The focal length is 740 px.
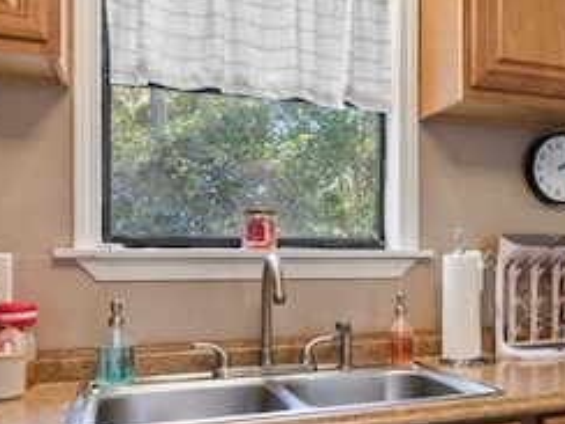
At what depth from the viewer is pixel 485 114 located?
2086 mm

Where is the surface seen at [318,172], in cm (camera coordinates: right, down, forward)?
(11, -11, 220)

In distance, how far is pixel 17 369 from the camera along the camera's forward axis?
1.70 metres

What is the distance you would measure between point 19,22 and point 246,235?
704 mm

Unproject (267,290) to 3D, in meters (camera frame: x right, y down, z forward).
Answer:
(-0.03, 0.20, 1.90)

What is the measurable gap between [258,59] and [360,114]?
1.07 ft

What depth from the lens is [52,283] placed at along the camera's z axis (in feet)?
6.33

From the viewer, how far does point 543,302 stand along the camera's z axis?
215 centimetres

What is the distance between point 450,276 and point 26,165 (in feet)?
3.50

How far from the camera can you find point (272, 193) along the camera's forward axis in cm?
217

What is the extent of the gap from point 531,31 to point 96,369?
1365mm

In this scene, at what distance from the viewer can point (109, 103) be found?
2.08 metres

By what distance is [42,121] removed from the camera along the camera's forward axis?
1.96m

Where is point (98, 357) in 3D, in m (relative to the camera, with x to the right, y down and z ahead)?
(-0.41, 0.35, 1.84)

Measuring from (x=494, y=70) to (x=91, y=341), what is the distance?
1.20m

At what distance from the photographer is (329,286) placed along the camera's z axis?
207 centimetres

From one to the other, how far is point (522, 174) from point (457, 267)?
470mm

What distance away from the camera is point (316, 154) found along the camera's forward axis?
86.9 inches
